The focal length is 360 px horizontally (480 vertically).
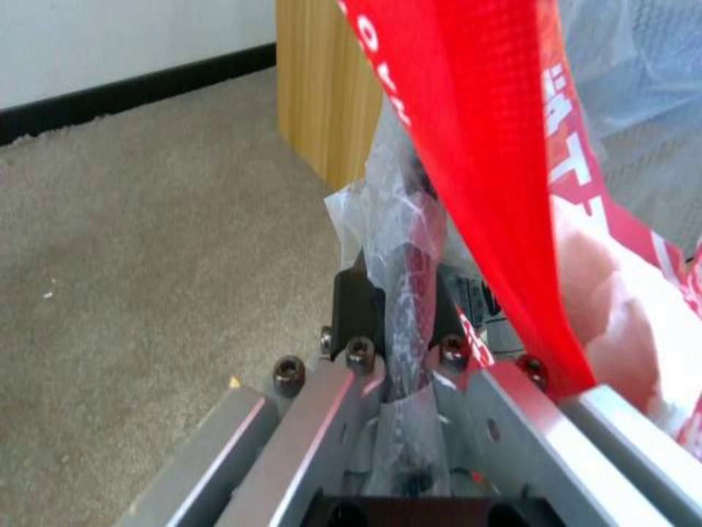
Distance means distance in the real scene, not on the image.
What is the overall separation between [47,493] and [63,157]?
0.523 meters

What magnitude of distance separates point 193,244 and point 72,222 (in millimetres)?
210

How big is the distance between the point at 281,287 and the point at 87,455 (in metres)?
0.290

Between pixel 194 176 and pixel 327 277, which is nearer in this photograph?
pixel 327 277

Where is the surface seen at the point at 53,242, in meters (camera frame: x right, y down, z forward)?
(-0.485, -0.028, 0.570)

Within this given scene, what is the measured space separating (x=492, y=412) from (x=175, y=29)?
966mm

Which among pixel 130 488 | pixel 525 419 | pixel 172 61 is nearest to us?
pixel 525 419

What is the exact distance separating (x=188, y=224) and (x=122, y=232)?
0.347ft

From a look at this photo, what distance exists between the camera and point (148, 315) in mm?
515

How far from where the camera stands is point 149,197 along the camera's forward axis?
65.6cm

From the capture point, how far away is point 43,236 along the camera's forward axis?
0.575 meters

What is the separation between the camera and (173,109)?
0.837 meters

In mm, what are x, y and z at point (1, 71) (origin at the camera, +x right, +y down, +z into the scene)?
(-661, -274, 663)

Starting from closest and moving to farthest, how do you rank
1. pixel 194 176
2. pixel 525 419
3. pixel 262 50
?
pixel 525 419, pixel 194 176, pixel 262 50

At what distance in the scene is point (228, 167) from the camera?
731 mm

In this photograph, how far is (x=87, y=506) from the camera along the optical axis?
37.4cm

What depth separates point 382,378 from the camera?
0.100 meters

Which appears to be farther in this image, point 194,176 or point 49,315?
point 194,176

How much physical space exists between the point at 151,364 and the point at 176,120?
0.502m

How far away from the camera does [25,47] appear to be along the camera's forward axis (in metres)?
0.671

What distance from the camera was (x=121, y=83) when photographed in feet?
2.576

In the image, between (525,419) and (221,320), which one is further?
(221,320)

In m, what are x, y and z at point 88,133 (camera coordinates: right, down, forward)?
(-0.560, -0.210, 0.745)
